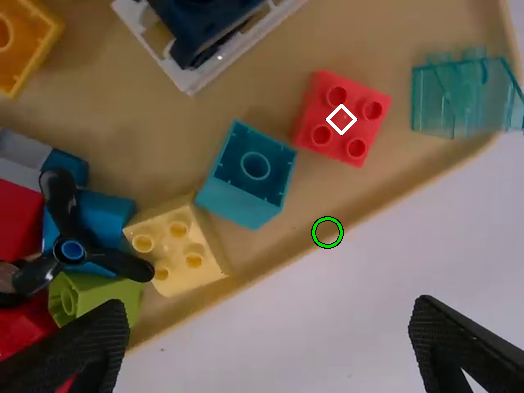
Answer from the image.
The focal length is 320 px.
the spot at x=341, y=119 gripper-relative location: 1.2 inches to the right, 1.7 inches up, 2.5 inches forward
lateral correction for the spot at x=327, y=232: 1.2 inches to the right
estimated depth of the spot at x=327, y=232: 6.5 inches
